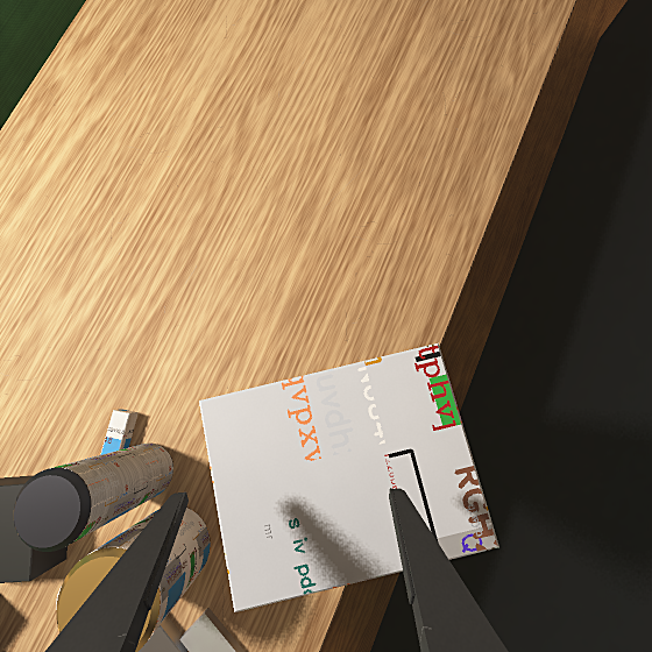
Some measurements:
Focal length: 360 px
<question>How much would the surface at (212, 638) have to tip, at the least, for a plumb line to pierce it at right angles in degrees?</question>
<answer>0 degrees</answer>
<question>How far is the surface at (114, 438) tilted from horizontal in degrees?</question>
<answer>1 degree</answer>
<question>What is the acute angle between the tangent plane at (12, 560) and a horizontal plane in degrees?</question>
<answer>0 degrees</answer>
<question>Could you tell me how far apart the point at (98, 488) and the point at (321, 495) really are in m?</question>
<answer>0.212 metres</answer>
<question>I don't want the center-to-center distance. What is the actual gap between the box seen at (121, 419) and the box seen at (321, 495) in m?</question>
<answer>0.160 metres</answer>
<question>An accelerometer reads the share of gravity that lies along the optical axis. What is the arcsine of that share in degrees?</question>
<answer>79 degrees</answer>
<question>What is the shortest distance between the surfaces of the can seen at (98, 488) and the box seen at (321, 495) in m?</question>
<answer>0.128 metres</answer>
